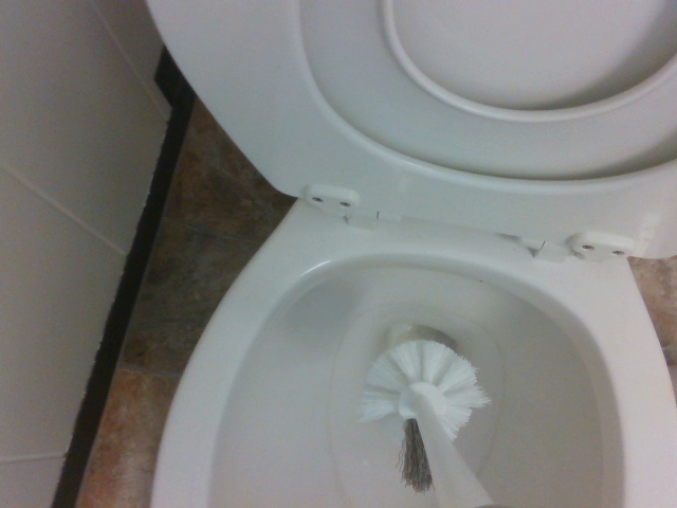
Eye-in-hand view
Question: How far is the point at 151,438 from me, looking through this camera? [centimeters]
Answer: 80.4 cm

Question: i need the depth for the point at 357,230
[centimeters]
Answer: 48.0 cm

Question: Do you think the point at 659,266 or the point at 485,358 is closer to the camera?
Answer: the point at 485,358

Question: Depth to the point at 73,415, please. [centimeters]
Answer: 73.9 cm

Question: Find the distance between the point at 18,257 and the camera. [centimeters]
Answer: 58.4 cm

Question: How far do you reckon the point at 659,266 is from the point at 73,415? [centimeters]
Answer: 73.2 cm

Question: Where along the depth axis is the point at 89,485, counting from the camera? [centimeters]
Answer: 79.0 cm

